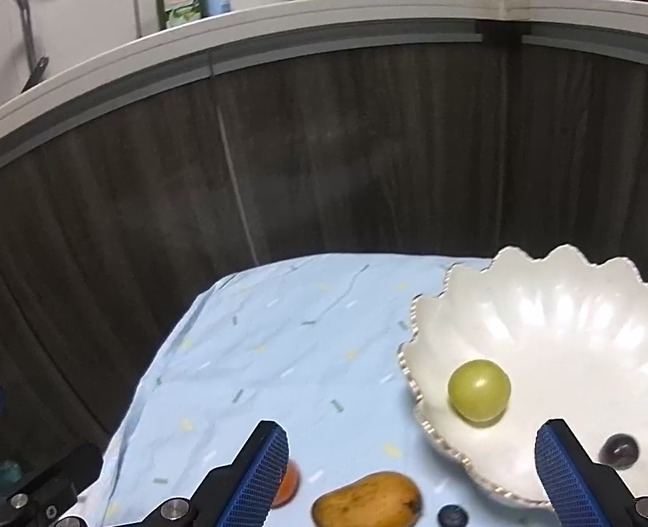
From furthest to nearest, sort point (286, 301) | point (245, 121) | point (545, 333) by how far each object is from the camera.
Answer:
point (245, 121), point (286, 301), point (545, 333)

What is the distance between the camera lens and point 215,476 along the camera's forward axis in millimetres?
87

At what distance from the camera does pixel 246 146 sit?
20.90 inches

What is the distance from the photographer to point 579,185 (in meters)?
0.49

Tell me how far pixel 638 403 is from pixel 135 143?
0.62 metres

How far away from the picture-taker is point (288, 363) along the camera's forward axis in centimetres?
39.3

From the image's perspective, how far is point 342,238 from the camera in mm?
640

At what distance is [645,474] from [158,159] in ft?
2.01

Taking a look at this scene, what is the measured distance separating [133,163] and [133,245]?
116 millimetres

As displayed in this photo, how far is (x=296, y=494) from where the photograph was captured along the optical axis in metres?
0.27

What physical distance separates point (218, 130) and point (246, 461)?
48.7 centimetres

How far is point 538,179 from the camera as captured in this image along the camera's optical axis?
578 millimetres

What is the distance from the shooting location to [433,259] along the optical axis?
501 mm

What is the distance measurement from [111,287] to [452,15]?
622mm

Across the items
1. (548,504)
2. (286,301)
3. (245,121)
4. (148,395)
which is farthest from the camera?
(245,121)

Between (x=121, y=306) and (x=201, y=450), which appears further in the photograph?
(x=121, y=306)

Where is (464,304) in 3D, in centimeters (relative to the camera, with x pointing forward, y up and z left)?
(36.1, -3.7, -13.0)

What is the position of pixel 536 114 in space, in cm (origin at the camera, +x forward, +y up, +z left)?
(53.6, 23.9, -30.8)

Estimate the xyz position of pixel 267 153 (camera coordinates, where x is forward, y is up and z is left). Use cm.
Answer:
(54.5, 14.9, 8.1)

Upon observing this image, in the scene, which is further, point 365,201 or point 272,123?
point 365,201

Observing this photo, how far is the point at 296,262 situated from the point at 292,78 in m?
0.25

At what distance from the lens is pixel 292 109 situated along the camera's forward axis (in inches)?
20.67

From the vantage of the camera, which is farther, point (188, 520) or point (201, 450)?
point (201, 450)
